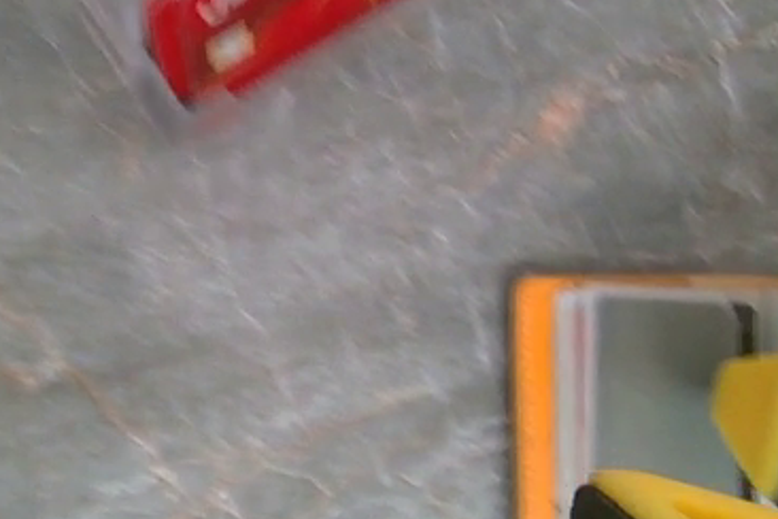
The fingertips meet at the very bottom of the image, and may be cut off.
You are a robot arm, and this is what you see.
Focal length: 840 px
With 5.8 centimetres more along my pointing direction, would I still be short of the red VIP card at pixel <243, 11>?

yes

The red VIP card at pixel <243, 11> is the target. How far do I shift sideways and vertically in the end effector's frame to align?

left: 0.8 centimetres; up: 2.9 centimetres

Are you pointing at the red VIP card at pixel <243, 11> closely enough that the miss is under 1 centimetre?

no

